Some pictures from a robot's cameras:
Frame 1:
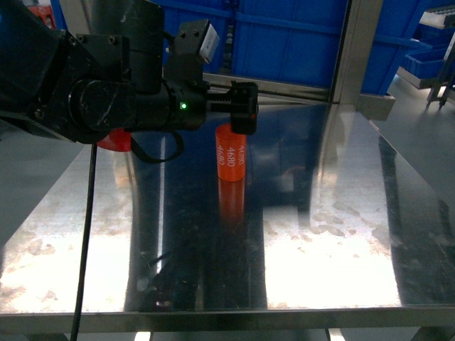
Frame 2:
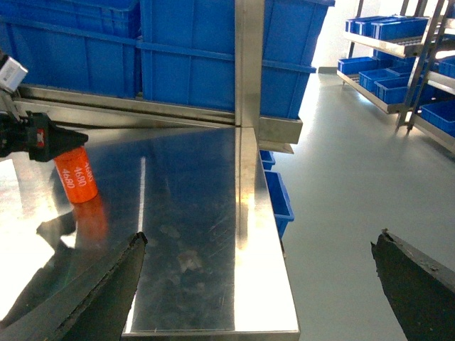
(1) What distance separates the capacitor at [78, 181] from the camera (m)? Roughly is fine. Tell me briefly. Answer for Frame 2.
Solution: 0.45 meters from the camera.
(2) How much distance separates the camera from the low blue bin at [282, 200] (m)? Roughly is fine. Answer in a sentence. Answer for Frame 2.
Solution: The low blue bin at [282, 200] sits about 1.21 meters away.
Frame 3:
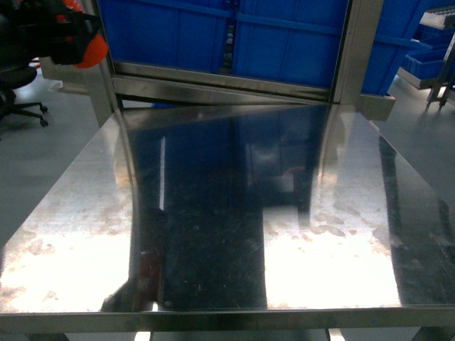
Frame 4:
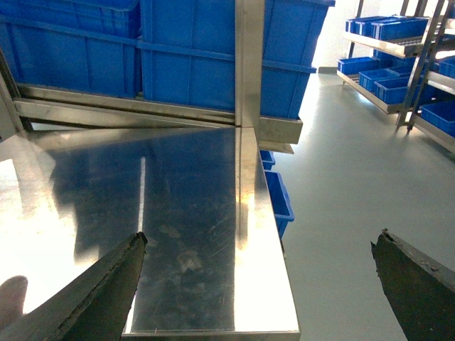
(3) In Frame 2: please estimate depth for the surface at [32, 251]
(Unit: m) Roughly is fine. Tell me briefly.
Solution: Close to 0.38 meters.
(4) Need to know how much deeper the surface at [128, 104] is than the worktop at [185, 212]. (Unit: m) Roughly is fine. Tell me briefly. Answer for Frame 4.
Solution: Close to 0.32 meters.
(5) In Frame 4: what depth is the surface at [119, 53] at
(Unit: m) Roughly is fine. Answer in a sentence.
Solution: It's roughly 0.79 meters from the lens.
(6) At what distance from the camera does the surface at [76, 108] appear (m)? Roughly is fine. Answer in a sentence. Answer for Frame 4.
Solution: The surface at [76, 108] sits about 0.75 meters away.
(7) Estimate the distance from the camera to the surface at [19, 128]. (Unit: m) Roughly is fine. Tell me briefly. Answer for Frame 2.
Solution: 0.37 meters.
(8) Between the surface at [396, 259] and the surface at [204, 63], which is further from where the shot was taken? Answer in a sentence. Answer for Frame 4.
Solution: The surface at [204, 63] is more distant.
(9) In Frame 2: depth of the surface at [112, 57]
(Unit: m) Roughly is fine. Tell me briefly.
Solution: Approximately 0.80 meters.
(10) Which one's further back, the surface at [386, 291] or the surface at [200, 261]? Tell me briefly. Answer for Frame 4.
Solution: Probably the surface at [200, 261].
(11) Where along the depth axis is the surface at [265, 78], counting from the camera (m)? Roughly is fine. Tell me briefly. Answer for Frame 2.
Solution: 0.78 meters.
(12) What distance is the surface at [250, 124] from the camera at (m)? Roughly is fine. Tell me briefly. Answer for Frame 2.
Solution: Depth: 0.76 meters.
